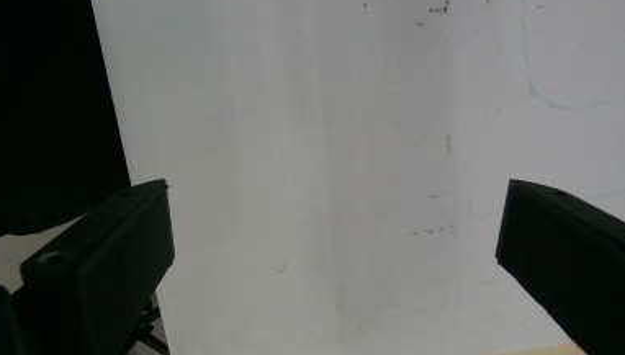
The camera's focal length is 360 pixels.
[INFO] Distance (pixel [511, 157], pixel [179, 44]) (inches): 10.2
[INFO] farthest of pixel [526, 236] and pixel [511, 157]: pixel [511, 157]
[INFO] direct distance pixel [411, 226]–pixel [526, 236] (inches): 7.5
[INFO] est. distance pixel [274, 193] to pixel [187, 316] (inches): 4.7
[INFO] lens-to-pixel [179, 44] distance (inches): 9.7
[INFO] estimated depth of pixel [187, 316] (inches): 11.0
